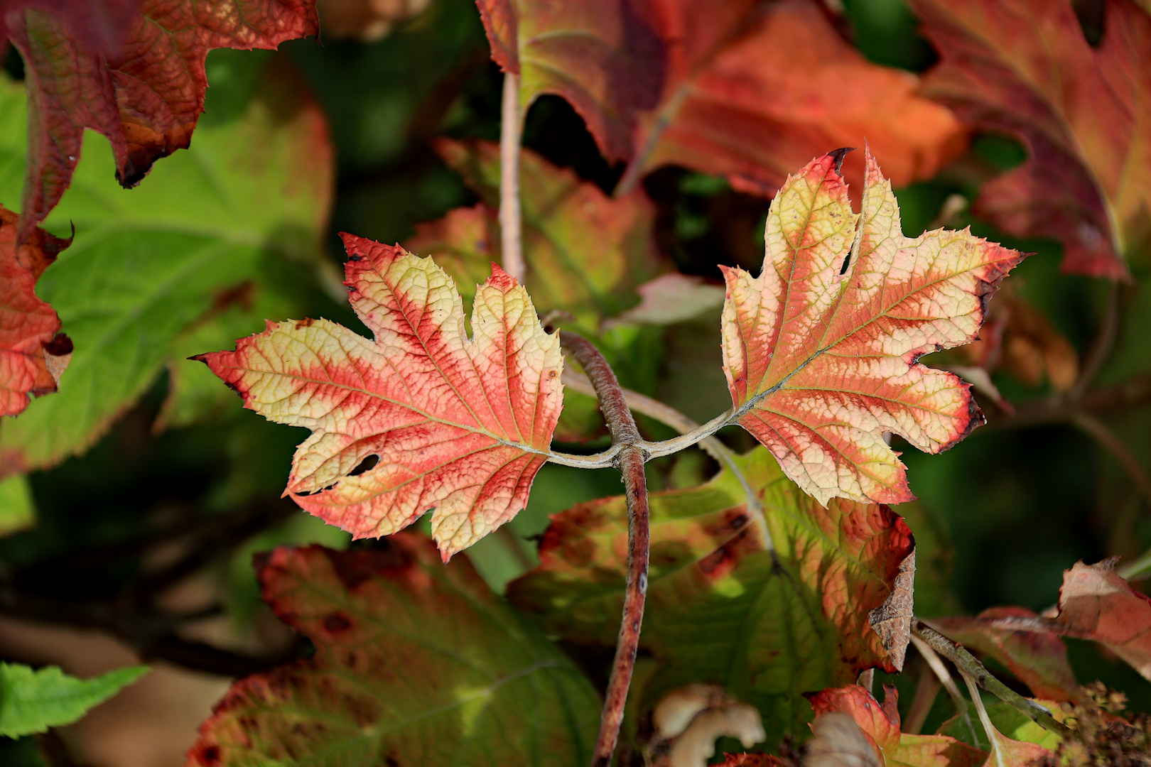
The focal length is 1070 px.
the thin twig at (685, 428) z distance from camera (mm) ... 214
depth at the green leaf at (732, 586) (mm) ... 219
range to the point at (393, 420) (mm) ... 189
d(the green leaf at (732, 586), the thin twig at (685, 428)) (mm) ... 35
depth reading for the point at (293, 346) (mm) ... 186
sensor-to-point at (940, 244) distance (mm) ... 188
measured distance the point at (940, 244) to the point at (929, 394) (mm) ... 26
